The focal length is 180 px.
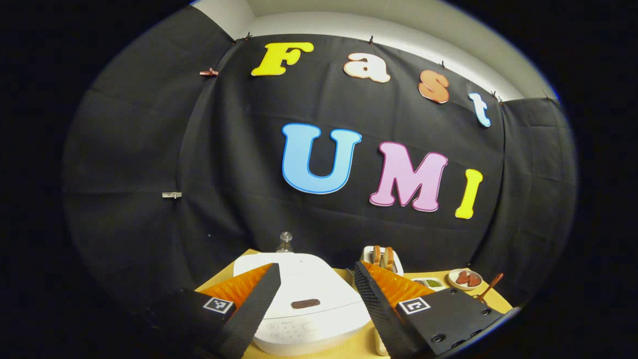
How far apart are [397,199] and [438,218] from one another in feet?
0.927

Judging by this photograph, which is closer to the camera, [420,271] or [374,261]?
[374,261]

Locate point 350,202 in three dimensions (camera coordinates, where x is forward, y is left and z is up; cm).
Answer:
(70.8, -13.1, -10.7)

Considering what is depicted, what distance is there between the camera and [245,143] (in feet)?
2.314

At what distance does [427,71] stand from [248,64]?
98.2 centimetres

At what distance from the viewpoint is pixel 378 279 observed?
10.0 centimetres

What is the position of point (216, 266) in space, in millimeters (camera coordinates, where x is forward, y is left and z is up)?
(745, 580, -557)

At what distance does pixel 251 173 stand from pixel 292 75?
0.564 m

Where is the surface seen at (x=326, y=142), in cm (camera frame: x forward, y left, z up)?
(70.6, -3.2, 17.4)

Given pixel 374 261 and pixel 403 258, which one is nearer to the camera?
pixel 374 261

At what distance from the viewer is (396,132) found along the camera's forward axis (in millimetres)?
694

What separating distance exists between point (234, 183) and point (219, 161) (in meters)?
0.148

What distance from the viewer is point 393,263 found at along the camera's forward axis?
0.447 meters

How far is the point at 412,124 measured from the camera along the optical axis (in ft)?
2.247

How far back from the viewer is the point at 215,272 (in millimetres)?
743

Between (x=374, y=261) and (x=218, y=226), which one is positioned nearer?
(x=374, y=261)

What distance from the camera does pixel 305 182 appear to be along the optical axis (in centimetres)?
71.2

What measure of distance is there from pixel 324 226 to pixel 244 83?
2.842 feet

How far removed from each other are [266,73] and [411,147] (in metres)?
0.800

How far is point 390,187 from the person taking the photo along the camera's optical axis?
27.39 inches

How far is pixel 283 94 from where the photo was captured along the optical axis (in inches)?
27.33
